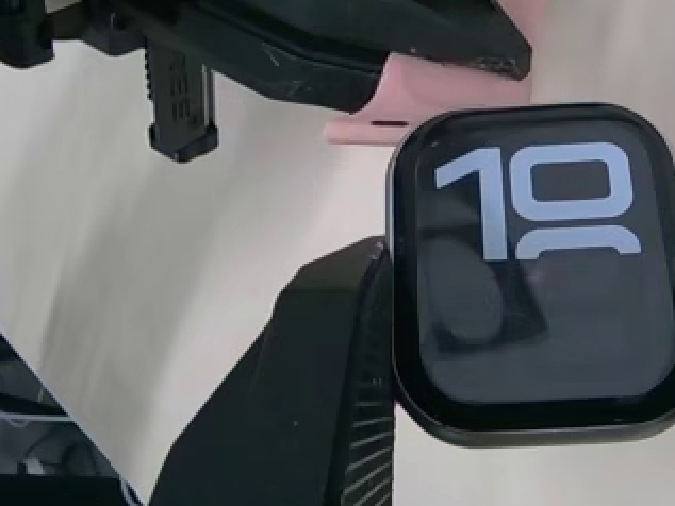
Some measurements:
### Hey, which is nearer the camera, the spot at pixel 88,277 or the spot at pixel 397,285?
The spot at pixel 397,285 is nearer.

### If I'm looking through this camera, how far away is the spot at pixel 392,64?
Maybe 0.116 meters.

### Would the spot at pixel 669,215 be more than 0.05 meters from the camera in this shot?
Yes.

